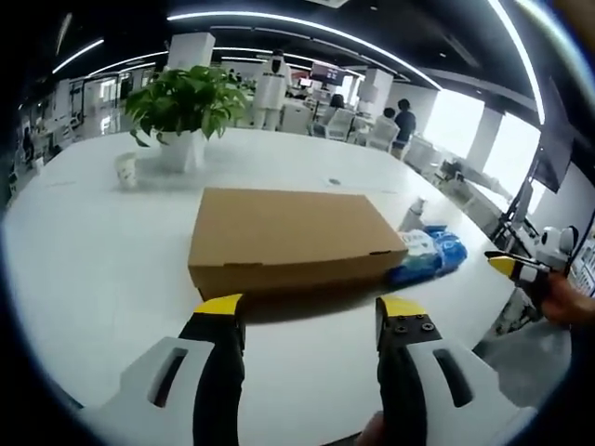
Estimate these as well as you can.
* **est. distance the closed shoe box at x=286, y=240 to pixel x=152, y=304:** 21.7 centimetres.
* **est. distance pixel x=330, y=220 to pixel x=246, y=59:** 658.4 centimetres.
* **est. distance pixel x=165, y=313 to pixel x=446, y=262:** 52.9 centimetres.
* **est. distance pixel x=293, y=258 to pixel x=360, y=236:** 10.8 centimetres.
